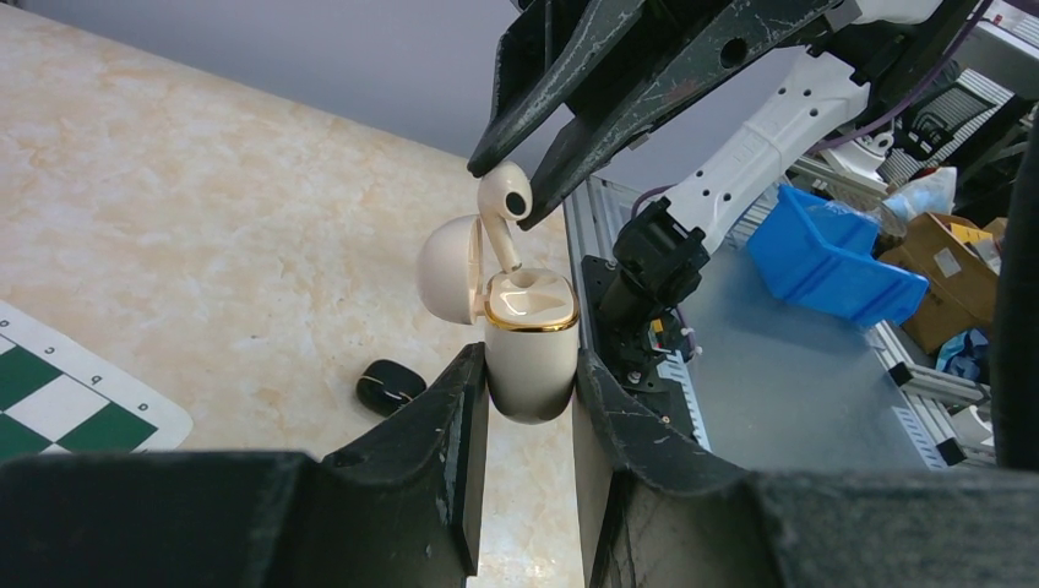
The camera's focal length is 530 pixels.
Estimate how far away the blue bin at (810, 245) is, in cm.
77.0
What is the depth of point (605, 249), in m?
0.717
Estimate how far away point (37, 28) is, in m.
0.581
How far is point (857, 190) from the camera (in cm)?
134.1
